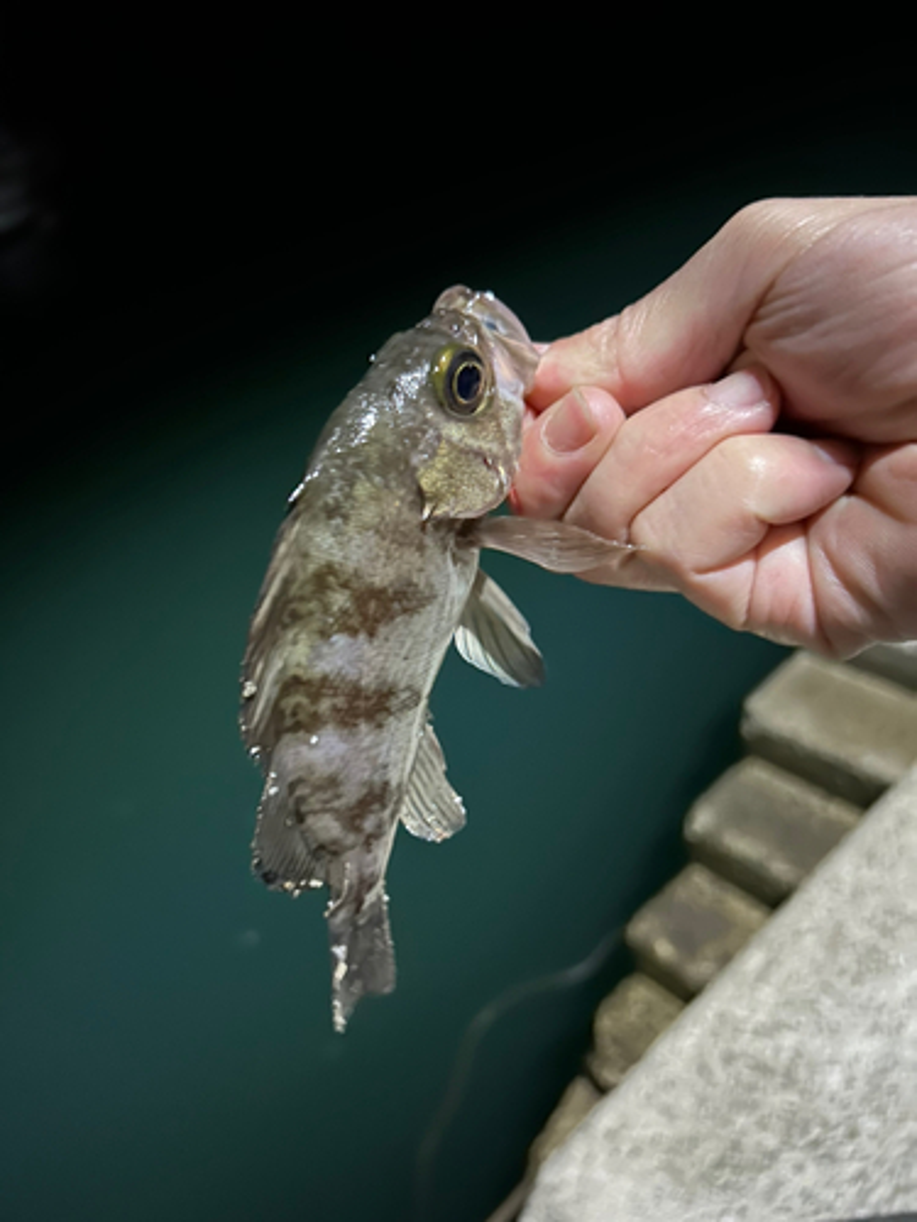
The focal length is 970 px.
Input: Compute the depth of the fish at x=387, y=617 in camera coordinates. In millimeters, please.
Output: The depth is 193 millimeters.
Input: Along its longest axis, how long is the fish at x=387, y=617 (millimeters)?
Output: Roughly 150 millimeters.
